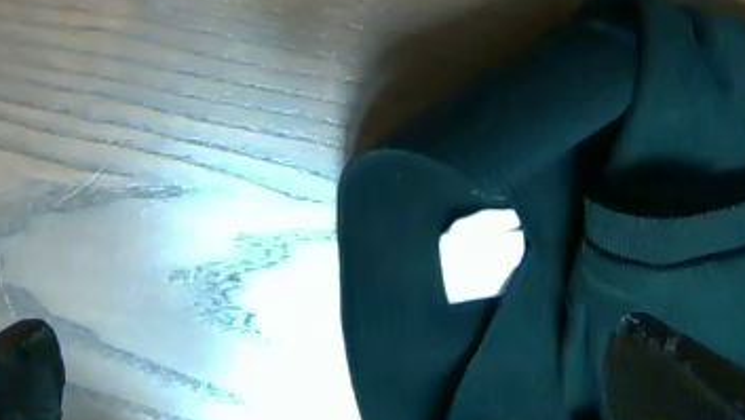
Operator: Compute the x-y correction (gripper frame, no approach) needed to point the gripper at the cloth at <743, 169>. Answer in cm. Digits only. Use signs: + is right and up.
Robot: [12.6, -3.6]
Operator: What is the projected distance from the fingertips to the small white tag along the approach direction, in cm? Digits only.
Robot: 11.5
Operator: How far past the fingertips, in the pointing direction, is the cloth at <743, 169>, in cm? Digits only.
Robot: 10.9
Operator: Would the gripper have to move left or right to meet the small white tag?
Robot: right
